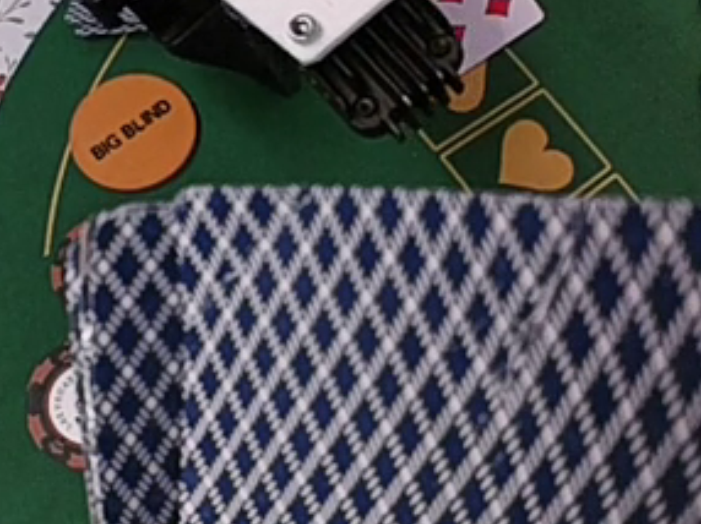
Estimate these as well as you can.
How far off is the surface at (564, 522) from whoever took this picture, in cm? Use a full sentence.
The surface at (564, 522) lies at roughly 5.1 centimeters from the camera.
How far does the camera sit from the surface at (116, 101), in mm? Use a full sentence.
The depth of the surface at (116, 101) is 306 millimeters.
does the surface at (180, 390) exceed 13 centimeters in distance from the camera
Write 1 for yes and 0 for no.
0
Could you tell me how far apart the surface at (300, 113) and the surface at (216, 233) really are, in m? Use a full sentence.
From the surface at (300, 113) to the surface at (216, 233) it is 0.252 meters.
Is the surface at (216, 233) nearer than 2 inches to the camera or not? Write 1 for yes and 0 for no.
0
